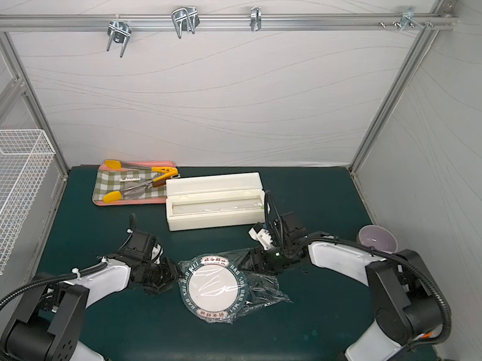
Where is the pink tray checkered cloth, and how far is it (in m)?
(132, 184), 1.163 m
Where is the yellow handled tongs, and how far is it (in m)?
(159, 175), 1.164 m
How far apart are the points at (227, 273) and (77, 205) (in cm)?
59.1
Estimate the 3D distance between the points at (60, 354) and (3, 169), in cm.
54.9
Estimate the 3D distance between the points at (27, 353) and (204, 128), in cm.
88.9
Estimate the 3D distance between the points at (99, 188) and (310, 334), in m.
0.850
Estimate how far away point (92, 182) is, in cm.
115.8
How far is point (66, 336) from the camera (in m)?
0.441
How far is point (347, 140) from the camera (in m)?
1.183
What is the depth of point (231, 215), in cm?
100.6
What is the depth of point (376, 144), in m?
1.144
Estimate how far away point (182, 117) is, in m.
1.105
